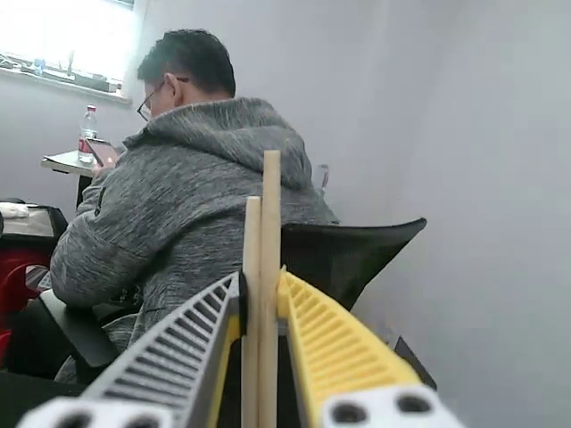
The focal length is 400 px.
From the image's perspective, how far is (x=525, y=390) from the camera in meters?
0.99

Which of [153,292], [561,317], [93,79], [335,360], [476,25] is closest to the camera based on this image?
[335,360]

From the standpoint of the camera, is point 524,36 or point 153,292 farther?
point 524,36

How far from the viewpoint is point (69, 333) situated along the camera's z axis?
641mm

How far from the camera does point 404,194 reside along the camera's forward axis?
1510mm

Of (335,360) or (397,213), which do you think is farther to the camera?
(397,213)

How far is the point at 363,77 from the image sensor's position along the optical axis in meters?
1.76

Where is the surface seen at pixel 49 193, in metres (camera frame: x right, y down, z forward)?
(-1.070, -0.076, 1.926)

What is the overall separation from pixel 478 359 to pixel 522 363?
0.427ft

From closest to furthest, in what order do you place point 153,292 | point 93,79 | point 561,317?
point 153,292 < point 561,317 < point 93,79

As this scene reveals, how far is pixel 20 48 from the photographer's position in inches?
68.34

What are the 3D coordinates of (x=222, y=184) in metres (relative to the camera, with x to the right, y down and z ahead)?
(-0.082, -0.039, 0.626)

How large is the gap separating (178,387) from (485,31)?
4.942ft

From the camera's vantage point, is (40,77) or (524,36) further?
(40,77)

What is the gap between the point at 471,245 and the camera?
1.21 metres

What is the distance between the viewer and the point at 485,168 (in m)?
1.20

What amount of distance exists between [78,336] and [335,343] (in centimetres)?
65.7

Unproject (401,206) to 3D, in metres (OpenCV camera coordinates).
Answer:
(0.470, -0.010, 1.509)

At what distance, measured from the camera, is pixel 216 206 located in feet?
1.99

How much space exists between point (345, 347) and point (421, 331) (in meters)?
1.37

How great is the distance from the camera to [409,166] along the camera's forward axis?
150.8 cm

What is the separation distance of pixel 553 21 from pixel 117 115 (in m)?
1.68

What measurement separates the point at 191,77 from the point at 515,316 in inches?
38.88
